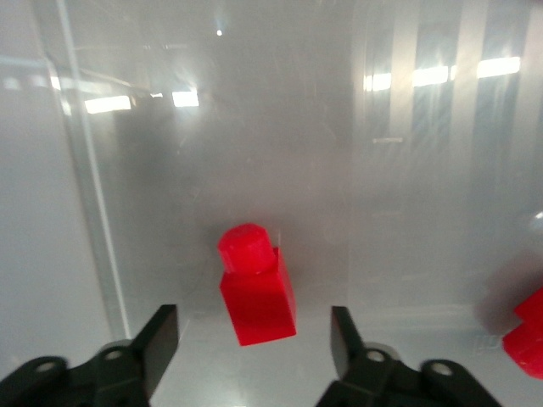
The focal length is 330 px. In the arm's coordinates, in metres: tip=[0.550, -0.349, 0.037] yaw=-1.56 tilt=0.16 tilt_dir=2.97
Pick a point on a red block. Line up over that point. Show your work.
Red block: at (254, 292)
Where the gripper would land: (253, 331)
Gap right in the image: about 0.002 m
Gap up in the image: about 0.023 m
Image right, in the arm's axes = (cos(yaw), sin(yaw)) = (cos(-1.56), sin(-1.56)) = (0.011, -1.000)
Image up, in the arm's axes = (-sin(yaw), cos(yaw)) = (1.000, 0.011)
Move = gap right * image right + gap up * image up = 0.002 * (0.011, -1.000) + 0.023 * (1.000, 0.011) = (0.023, -0.002) m
Target = tip + move = (0.550, -0.349) + (0.023, -0.002) = (0.573, -0.351) m
Distance to move = sqrt(0.023^2 + (-0.002)^2) = 0.023 m
Already lined up (within 0.02 m)? 0.023 >= 0.02, so no
